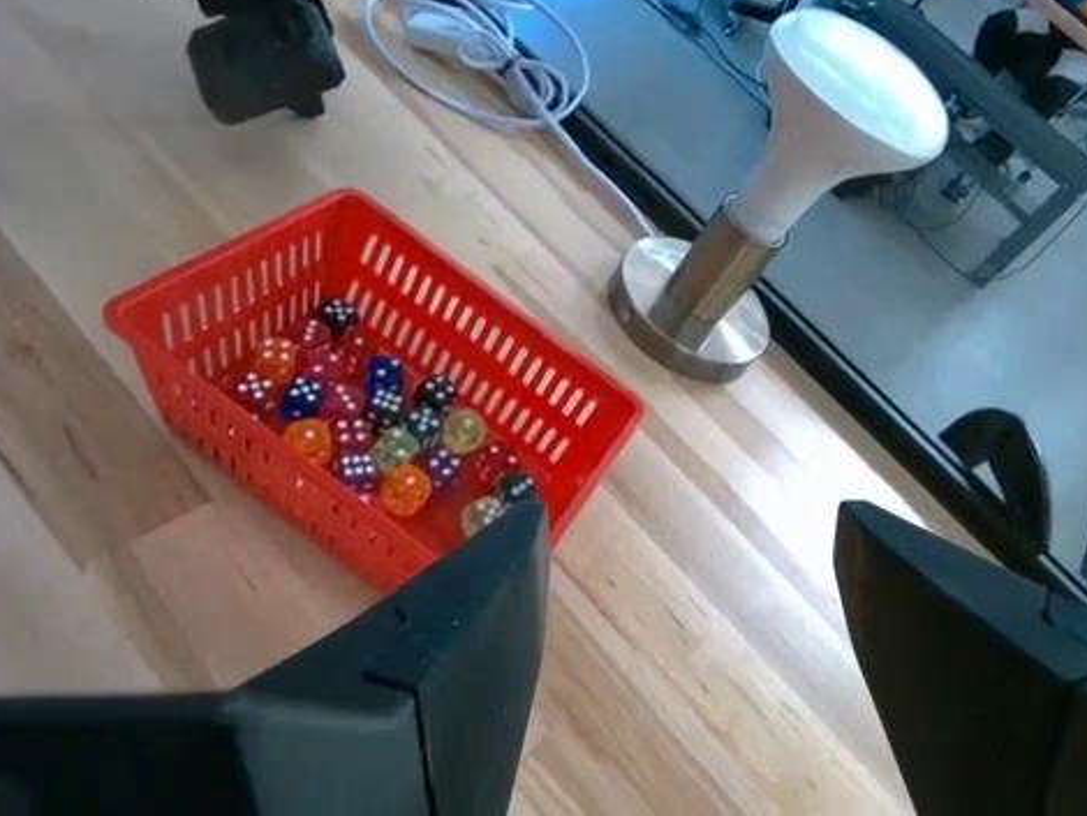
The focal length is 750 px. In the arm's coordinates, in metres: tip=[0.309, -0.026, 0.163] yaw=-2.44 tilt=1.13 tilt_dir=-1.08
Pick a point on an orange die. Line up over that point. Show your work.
Orange die: at (410, 484)
Going straight down, the gripper lands at: (433, 808)
Offset right in the picture ≈ -0.032 m
Offset up in the picture ≈ 0.103 m
Picture right, in the arm's axes = (cos(yaw), sin(yaw)) = (cos(-2.44), sin(-2.44)) = (-0.764, -0.645)
Picture up, in the arm's axes = (-sin(yaw), cos(yaw)) = (0.645, -0.764)
Move = offset right * picture right + offset up * picture up = -0.032 * (-0.764, -0.645) + 0.103 * (0.645, -0.764) = (0.091, -0.058) m
Target = tip + move = (0.309, -0.026) + (0.091, -0.058) = (0.400, -0.084) m
Length of the move = sqrt(0.091^2 + (-0.058)^2) = 0.108 m
Lined up already (within 0.02 m)? 0.108 >= 0.02, so no
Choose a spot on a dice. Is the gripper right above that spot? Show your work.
Dice: at (306, 391)
Going straight down, the gripper lands at: (433, 808)
Offset right in the picture ≈ -0.077 m
Offset up in the picture ≈ 0.130 m
Picture right, in the arm's axes = (cos(yaw), sin(yaw)) = (cos(-2.44), sin(-2.44)) = (-0.764, -0.645)
Picture up, in the arm's axes = (-sin(yaw), cos(yaw)) = (0.645, -0.764)
Move = offset right * picture right + offset up * picture up = -0.077 * (-0.764, -0.645) + 0.130 * (0.645, -0.764) = (0.143, -0.050) m
Target = tip + move = (0.309, -0.026) + (0.143, -0.050) = (0.452, -0.076) m
Length of the move = sqrt(0.143^2 + (-0.050)^2) = 0.151 m
Lined up (within 0.02 m)? 0.151 >= 0.02, so no
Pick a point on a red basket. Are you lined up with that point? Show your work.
Red basket: at (336, 250)
Going straight down, the gripper lands at: (433, 808)
Offset right in the picture ≈ -0.084 m
Offset up in the picture ≈ 0.190 m
Picture right, in the arm's axes = (cos(yaw), sin(yaw)) = (cos(-2.44), sin(-2.44)) = (-0.764, -0.645)
Picture up, in the arm's axes = (-sin(yaw), cos(yaw)) = (0.645, -0.764)
Move = offset right * picture right + offset up * picture up = -0.084 * (-0.764, -0.645) + 0.190 * (0.645, -0.764) = (0.187, -0.091) m
Target = tip + move = (0.309, -0.026) + (0.187, -0.091) = (0.496, -0.117) m
Length of the move = sqrt(0.187^2 + (-0.091)^2) = 0.208 m
Lined up (within 0.02 m)? 0.208 >= 0.02, so no
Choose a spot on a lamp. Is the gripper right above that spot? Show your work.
Lamp: at (856, 102)
Going straight down, the gripper lands at: (433, 808)
Offset right in the picture ≈ 0.102 m
Offset up in the picture ≈ 0.251 m
Picture right, in the arm's axes = (cos(yaw), sin(yaw)) = (cos(-2.44), sin(-2.44)) = (-0.764, -0.645)
Picture up, in the arm's axes = (-sin(yaw), cos(yaw)) = (0.645, -0.764)
Move = offset right * picture right + offset up * picture up = 0.102 * (-0.764, -0.645) + 0.251 * (0.645, -0.764) = (0.084, -0.258) m
Target = tip + move = (0.309, -0.026) + (0.084, -0.258) = (0.393, -0.284) m
Length of the move = sqrt(0.084^2 + (-0.258)^2) = 0.271 m
Lined up (within 0.02 m)? 0.271 >= 0.02, so no
